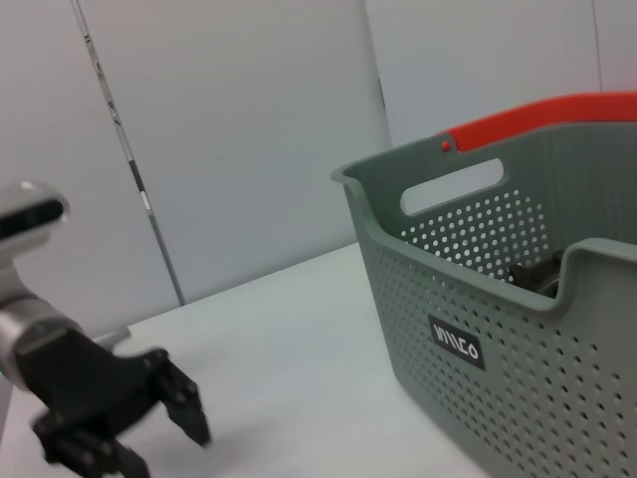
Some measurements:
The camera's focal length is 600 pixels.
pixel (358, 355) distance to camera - 24 inches.
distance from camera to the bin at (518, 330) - 12 inches.
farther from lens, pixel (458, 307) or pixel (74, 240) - Pixel (74, 240).
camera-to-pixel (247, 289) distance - 34 inches.
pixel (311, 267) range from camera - 35 inches.
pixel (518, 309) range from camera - 12 inches.
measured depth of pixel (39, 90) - 30 inches.
